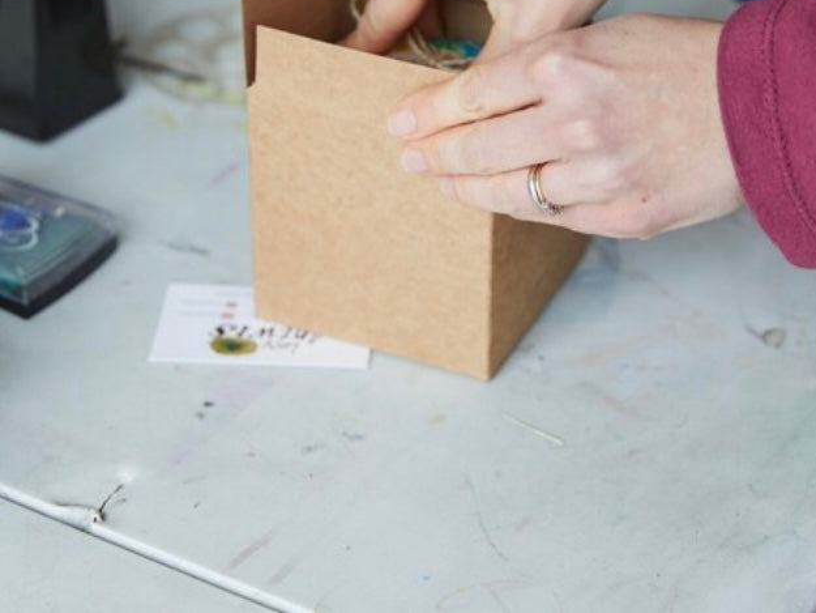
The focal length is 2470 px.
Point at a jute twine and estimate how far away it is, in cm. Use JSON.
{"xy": [413, 34], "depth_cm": 103.9}
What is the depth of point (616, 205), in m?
0.931
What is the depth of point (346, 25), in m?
1.066
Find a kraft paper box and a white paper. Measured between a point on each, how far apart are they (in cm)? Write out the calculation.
Kraft paper box: pixel (342, 105), depth ≈ 96.5 cm
White paper: pixel (239, 333), depth ≈ 102.4 cm
Gap across the image ≈ 10.5 cm
Depth gap = 102.4 - 96.5 = 5.9 cm
Total distance = sqrt(gap across the image^2 + depth gap^2) = sqrt(10.5^2 + 5.9^2) = 12.0 cm
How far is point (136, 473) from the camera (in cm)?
94.9
